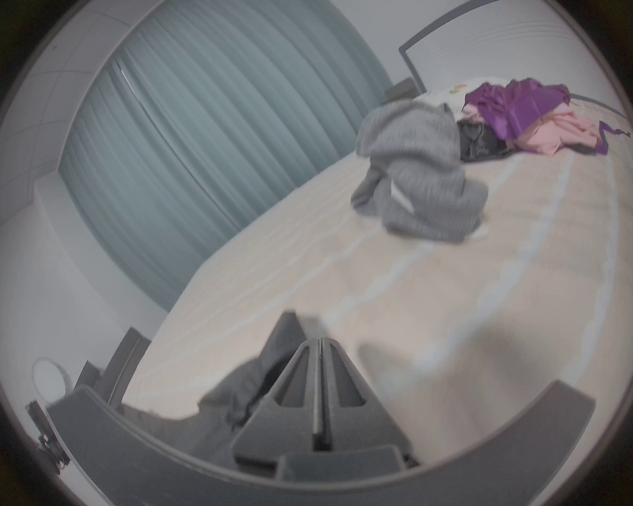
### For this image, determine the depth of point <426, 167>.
~129 millimetres

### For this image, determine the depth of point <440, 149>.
~124 millimetres

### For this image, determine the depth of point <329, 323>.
~151 millimetres

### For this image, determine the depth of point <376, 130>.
~185 millimetres

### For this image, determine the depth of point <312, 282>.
~210 millimetres

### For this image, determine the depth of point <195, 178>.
~1103 millimetres

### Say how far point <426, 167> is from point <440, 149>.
~28 millimetres

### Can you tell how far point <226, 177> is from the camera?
~1140 millimetres

